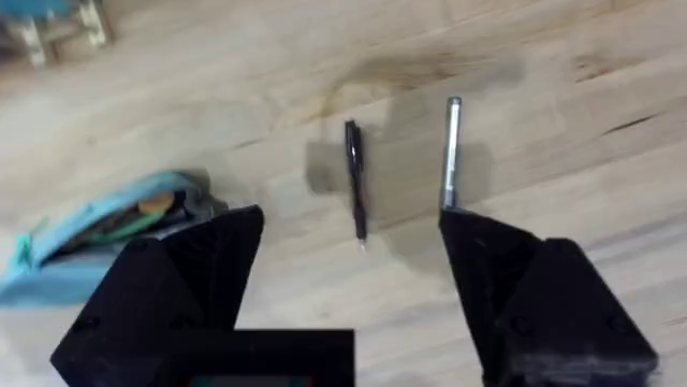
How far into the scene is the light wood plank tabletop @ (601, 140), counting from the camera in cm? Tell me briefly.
Maybe 41 cm.
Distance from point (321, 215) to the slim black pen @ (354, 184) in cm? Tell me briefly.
Around 5 cm.
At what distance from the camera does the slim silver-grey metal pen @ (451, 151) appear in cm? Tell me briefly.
Approximately 42 cm.
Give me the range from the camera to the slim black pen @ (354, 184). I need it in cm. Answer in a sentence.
It's 43 cm away.
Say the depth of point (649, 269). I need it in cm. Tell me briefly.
Roughly 43 cm from the viewpoint.
